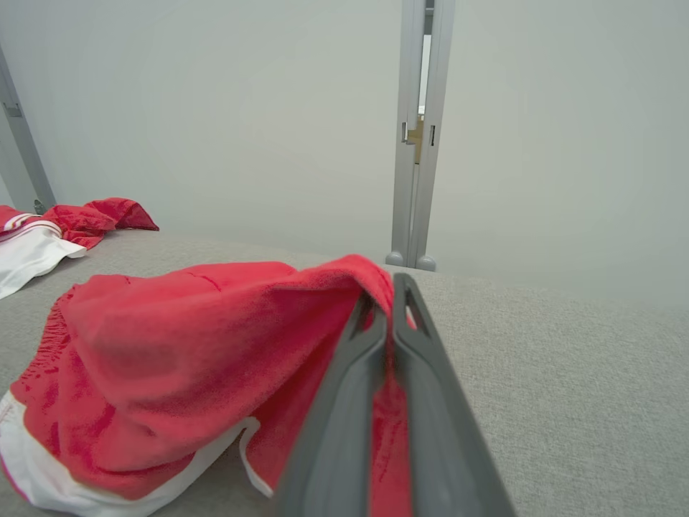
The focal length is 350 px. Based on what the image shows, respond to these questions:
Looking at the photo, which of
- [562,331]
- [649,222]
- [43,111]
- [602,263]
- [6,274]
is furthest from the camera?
[43,111]

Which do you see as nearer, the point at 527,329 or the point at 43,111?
the point at 527,329

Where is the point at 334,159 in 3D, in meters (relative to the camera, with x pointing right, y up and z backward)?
(-0.018, 0.199, -0.714)

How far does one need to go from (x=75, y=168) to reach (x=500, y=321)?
3.607ft

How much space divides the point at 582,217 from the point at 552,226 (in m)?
0.051

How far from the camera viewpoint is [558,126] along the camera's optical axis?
55.5 centimetres

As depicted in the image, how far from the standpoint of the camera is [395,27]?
577 mm

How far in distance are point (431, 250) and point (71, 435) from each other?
644mm

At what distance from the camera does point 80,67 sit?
819mm

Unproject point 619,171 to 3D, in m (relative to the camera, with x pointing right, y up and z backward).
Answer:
(0.462, 0.147, -0.550)

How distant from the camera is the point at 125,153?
2.910 feet

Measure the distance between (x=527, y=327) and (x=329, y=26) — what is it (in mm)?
583

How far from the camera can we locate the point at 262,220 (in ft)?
2.748

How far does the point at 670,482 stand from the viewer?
195mm

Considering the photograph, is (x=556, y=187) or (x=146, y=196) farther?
(x=146, y=196)

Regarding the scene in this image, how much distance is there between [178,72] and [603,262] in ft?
3.018

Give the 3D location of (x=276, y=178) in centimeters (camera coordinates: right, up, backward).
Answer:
(-14.4, 17.2, -77.8)

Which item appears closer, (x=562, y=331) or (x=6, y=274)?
(x=562, y=331)

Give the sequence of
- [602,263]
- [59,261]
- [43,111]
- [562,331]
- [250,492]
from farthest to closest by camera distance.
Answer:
[43,111], [602,263], [59,261], [562,331], [250,492]

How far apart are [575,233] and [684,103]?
253mm

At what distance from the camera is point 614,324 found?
337 millimetres

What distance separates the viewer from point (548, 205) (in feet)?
2.007

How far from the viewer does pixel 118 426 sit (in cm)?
18.1
